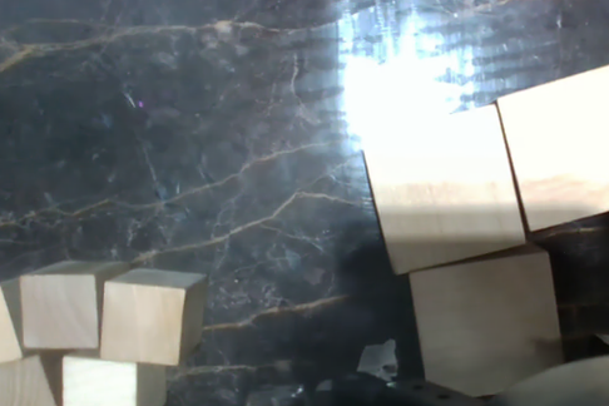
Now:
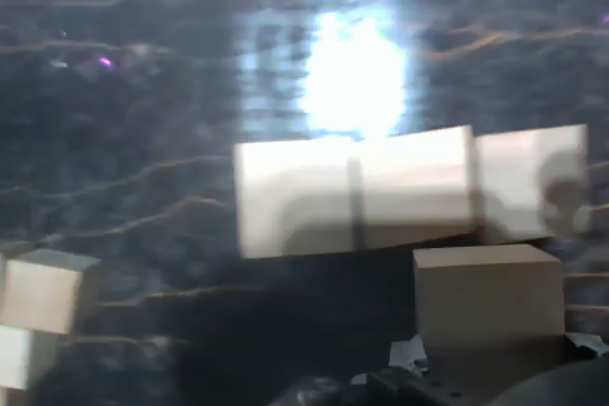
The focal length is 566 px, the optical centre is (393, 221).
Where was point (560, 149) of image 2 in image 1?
out of view
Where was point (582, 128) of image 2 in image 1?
out of view
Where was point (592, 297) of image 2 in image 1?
out of view
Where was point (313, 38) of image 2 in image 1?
out of view
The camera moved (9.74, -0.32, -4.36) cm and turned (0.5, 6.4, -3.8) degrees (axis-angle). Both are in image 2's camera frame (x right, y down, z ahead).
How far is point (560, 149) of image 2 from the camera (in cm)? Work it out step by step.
Match in image 1: out of view, so can't triangulate
Depth by eye ≈ 30.7 cm
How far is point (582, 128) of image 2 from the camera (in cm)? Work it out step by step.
Match in image 1: out of view, so can't triangulate
Depth by eye ≈ 30.7 cm
